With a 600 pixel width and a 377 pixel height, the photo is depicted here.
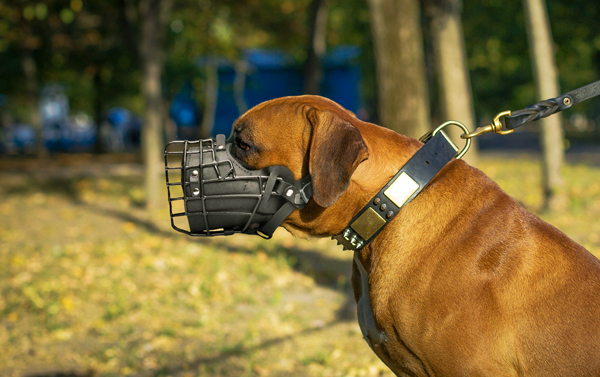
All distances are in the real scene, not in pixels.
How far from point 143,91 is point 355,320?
7057 millimetres

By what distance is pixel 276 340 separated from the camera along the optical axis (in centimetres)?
454

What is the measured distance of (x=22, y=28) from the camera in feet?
51.7

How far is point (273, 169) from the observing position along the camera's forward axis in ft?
7.18

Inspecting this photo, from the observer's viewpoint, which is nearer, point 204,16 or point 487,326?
point 487,326

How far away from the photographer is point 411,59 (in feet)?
20.1

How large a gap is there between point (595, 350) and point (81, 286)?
548 centimetres

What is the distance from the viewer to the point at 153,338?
15.0 ft

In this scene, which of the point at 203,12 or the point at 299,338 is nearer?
the point at 299,338

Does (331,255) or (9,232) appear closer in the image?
(331,255)

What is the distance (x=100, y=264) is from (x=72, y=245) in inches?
53.5

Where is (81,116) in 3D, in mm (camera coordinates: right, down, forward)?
(-26140, -8614, 62625)

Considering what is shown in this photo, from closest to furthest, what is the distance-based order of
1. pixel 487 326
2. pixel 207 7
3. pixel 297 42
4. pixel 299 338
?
pixel 487 326 < pixel 299 338 < pixel 207 7 < pixel 297 42

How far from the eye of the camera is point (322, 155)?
199cm

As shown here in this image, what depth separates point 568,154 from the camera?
1984 centimetres

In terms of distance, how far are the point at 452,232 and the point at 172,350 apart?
309 centimetres

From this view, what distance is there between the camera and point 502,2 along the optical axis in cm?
2225

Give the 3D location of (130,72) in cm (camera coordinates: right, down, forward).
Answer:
(-784, -537, 2422)

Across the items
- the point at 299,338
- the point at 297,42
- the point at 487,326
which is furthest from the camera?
the point at 297,42

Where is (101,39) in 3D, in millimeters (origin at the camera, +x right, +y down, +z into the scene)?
(-6612, -4963, 17438)

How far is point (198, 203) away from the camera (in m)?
2.31

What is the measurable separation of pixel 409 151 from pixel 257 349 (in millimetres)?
2745

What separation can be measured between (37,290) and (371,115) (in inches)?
821
